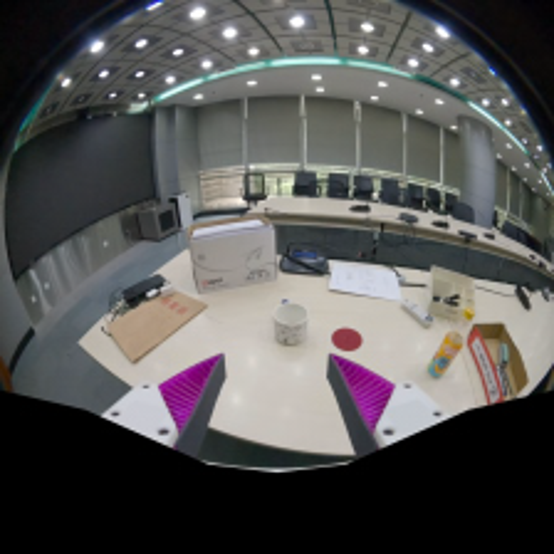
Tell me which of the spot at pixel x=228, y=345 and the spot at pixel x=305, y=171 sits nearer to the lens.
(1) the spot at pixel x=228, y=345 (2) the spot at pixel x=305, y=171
(1) the spot at pixel x=228, y=345

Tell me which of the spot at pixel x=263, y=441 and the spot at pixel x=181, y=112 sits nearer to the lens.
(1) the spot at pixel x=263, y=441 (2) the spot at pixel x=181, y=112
(1) the spot at pixel x=263, y=441

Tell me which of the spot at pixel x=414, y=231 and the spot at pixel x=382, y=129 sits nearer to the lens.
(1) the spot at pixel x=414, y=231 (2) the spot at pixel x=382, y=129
(1) the spot at pixel x=414, y=231

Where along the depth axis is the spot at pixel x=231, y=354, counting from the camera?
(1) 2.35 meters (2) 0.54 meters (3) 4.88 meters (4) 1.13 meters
(2) 0.54 meters

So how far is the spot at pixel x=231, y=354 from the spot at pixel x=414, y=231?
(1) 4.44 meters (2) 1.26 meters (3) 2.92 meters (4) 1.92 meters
(4) 1.92 meters

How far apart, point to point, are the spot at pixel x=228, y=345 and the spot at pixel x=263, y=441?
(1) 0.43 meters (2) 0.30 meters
(2) 0.30 meters

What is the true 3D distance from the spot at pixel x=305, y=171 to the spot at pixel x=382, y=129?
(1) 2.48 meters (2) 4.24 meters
(1) 2.48 meters

